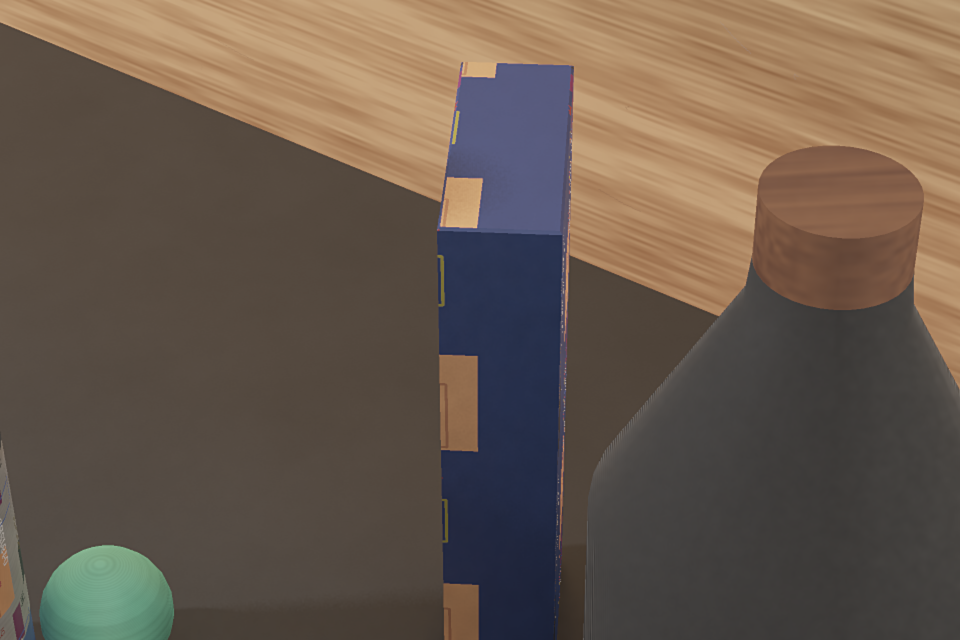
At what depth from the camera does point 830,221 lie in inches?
16.10

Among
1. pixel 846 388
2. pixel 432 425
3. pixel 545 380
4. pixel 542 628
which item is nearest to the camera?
pixel 846 388

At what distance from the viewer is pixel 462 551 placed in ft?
2.213

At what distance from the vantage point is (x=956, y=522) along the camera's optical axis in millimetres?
434

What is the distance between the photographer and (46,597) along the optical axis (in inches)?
28.70

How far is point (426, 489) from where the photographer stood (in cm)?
81.8

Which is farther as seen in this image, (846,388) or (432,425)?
(432,425)

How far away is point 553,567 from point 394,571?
12.1cm

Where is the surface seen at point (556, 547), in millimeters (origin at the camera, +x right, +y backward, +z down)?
(23, -686, 68)

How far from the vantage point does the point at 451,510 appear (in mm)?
665

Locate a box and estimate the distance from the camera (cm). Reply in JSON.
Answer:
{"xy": [504, 349], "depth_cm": 62.7}

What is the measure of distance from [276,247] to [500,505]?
0.983 feet

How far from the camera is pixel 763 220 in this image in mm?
415

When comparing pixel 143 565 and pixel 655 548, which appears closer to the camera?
pixel 655 548

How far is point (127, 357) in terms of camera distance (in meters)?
0.879

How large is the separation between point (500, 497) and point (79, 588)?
0.489 ft

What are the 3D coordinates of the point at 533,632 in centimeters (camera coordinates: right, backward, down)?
(1.6, -69.3, 9.4)

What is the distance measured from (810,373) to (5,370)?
513 millimetres
